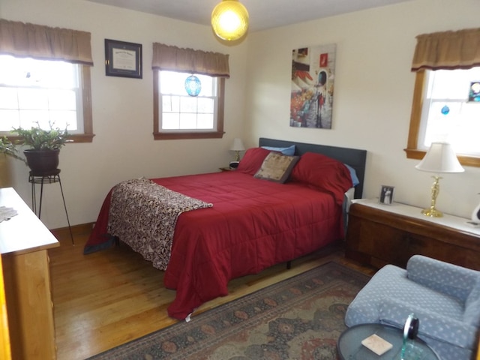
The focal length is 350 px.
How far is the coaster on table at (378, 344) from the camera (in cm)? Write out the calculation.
Edges: (366, 337), (387, 351)
True size ~ 11.4 cm
Size in pixels = sqrt((387 - 366)**2 + (351 - 337)**2) = 25 px
Depth = focal length * true size / size in pixels = 350 * 11.4 / 25 = 159.6 cm
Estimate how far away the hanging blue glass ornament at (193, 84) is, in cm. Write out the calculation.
Edges: (193, 74), (193, 96)
True size ~ 29.0 cm
Size in pixels = 96 - 74 = 22 px
Depth = focal length * true size / size in pixels = 350 * 29.0 / 22 = 461.4 cm
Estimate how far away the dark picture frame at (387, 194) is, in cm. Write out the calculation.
Edges: (388, 185), (385, 204)
True size ~ 18.2 cm
Size in pixels = sqrt((388 - 385)**2 + (204 - 185)**2) = 19 px
Depth = focal length * true size / size in pixels = 350 * 18.2 / 19 = 335.3 cm
